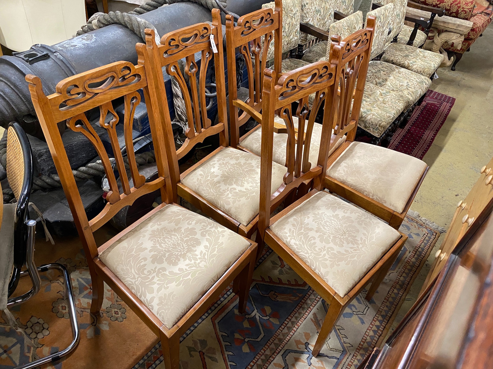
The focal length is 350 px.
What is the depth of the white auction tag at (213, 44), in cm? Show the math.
Endpoints: (210, 33), (215, 53)
Physical size ≈ 7.4 cm
Size in the image = √((215 - 210)² + (53 - 33)²) = 21 px
Distance = focal length · physical size / size in the image = 350 · 7.4 / 21 = 123.3 cm
